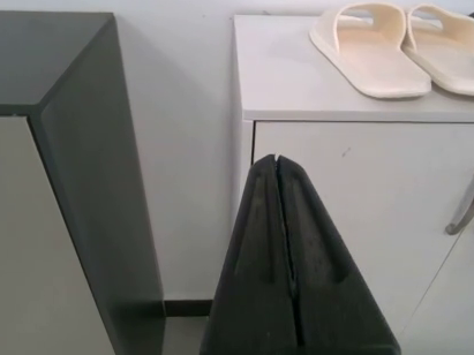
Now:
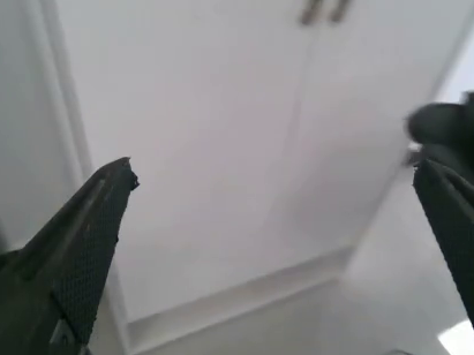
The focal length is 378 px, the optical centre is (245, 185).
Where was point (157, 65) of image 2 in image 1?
[348, 180]
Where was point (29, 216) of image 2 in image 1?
[189, 244]
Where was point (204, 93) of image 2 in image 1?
[382, 208]
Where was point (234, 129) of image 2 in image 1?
[400, 241]
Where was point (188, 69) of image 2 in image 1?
[374, 188]
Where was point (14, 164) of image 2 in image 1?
[192, 202]
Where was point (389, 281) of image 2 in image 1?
out of view
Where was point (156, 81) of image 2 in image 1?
[342, 192]
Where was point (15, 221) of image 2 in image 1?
[178, 245]
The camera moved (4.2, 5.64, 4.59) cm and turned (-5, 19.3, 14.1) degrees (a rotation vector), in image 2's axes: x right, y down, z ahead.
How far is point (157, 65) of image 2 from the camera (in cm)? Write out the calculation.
Same point in image 1: (348, 180)
Lens distortion: small
With the camera's turn undone = (348, 180) rotated by (5, -19.3, -14.1) degrees = (211, 139)
Shift in y = 139 - 65 = 74 px
Pixels from centre = 139 - 185 = -46 px
Depth = (focal length × move down - pixels from centre × move ahead) / shift = (378 × 5.64 - (-46) × 4.59) / 74 = (2131.92 - (-211.14)) / 74 = 2343.06 / 74 = 31.7 cm
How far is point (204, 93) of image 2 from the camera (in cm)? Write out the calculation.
Same point in image 1: (382, 208)
Lens distortion: small
With the camera's turn undone = (382, 208) rotated by (5, -19.3, -14.1) degrees = (248, 158)
Shift in y = 158 - 93 = 65 px
Pixels from centre = 158 - 185 = -27 px
Depth = (focal length × move down - pixels from centre × move ahead) / shift = (378 × 5.64 - (-27) × 4.59) / 65 = (2131.92 - (-123.93)) / 65 = 2255.85 / 65 = 34.7 cm
